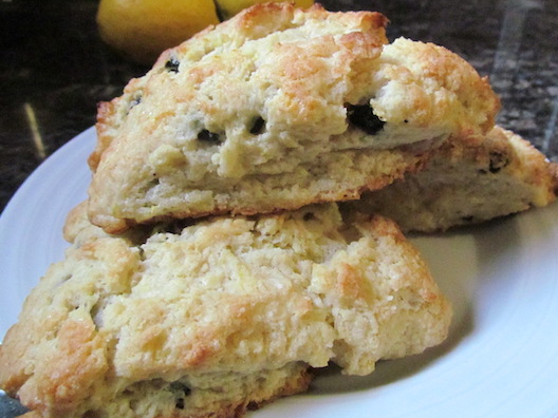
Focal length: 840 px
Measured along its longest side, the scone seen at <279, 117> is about 0.11 meters.
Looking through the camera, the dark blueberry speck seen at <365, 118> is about 0.23 meters away.
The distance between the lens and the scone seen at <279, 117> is 0.22 meters.
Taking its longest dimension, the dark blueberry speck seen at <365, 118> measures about 0.01 meters.
